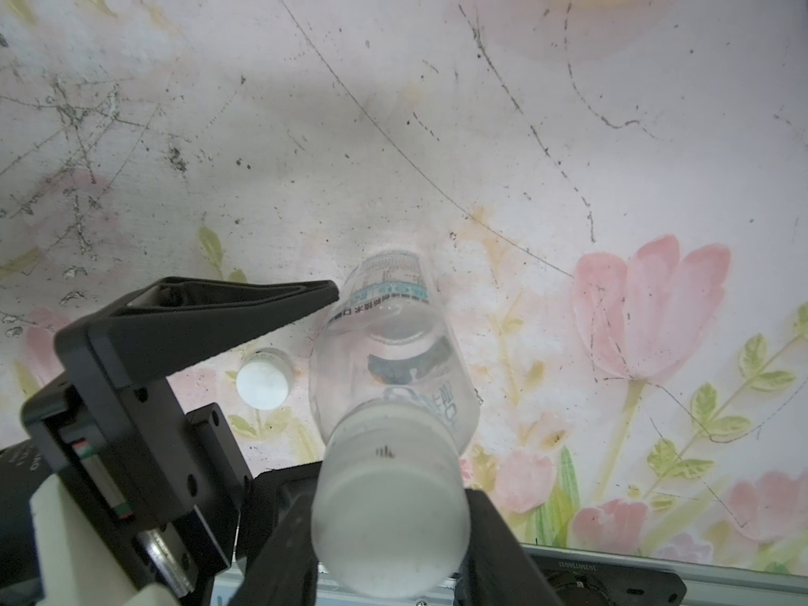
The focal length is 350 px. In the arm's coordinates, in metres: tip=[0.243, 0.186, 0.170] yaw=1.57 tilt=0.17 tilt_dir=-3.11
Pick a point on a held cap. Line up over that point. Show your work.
Held cap: at (390, 509)
Where the gripper would land: (388, 510)
Offset right in the picture ≈ 0.000 m
Offset up in the picture ≈ 0.012 m
Picture right, in the arm's axes = (cos(yaw), sin(yaw)) = (cos(1.57), sin(1.57)) = (0.001, 1.000)
Picture up, in the arm's axes = (-sin(yaw), cos(yaw)) = (-1.000, 0.001)
Move = offset right · picture right + offset up · picture up = 0.000 · (0.001, 1.000) + 0.012 · (-1.000, 0.001) = (-0.012, 0.000) m
Goal = tip + move = (0.243, 0.186) + (-0.012, 0.000) = (0.231, 0.186) m
Distance to move = √((-0.012)² + 0.000²) = 0.012 m
Lined up to begin with (within 0.02 m)? 0.012 < 0.02, so yes
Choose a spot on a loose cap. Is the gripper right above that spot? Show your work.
Loose cap: at (263, 377)
Where the gripper would land: (388, 510)
Offset right in the picture ≈ -0.093 m
Offset up in the picture ≈ -0.044 m (measured parallel to the ground, though from here the point appears above the landing spot)
Picture right, in the arm's axes = (cos(yaw), sin(yaw)) = (cos(1.57), sin(1.57)) = (0.001, 1.000)
Picture up, in the arm's axes = (-sin(yaw), cos(yaw)) = (-1.000, 0.001)
Move = offset right · picture right + offset up · picture up = -0.093 · (0.001, 1.000) + (-0.044) · (-1.000, 0.001) = (0.044, -0.093) m
Goal = tip + move = (0.243, 0.186) + (0.044, -0.093) = (0.287, 0.093) m
Distance to move = √(0.044² + (-0.093)²) = 0.103 m
Lined up (within 0.02 m)? 0.103 ≥ 0.02, so no
